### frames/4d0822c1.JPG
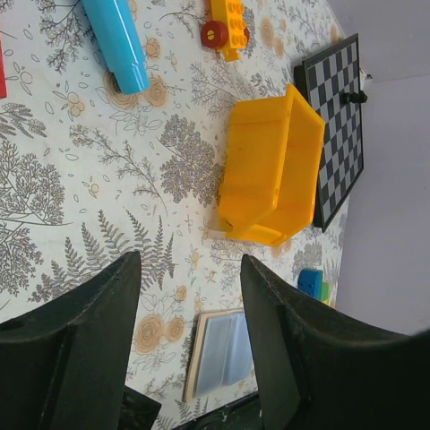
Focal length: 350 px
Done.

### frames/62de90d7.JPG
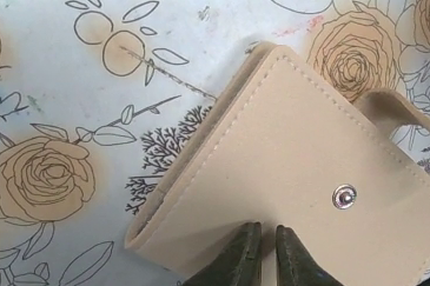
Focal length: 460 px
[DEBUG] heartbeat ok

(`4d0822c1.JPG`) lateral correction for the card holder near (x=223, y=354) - Right: 4.0 cm
